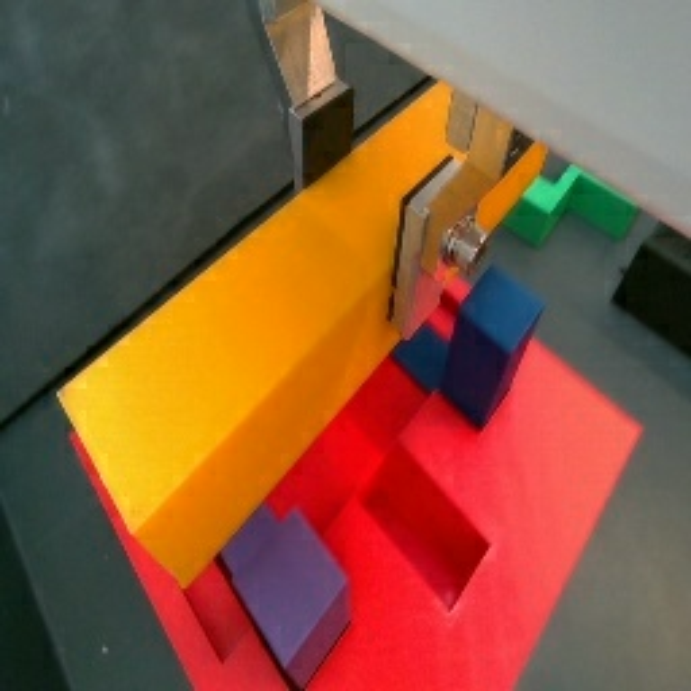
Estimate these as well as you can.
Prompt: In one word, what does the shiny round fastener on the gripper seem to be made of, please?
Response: Metal

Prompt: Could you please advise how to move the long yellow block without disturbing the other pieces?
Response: Keep a firm grip on its sides and lift it straight up before moving it sideways.

Prompt: Tell me how far into the scene the red board at (x=554, y=473) sits, measured from the camera.
Response: approximately 22.2 cm

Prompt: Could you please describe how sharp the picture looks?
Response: Slightly soft and grainy

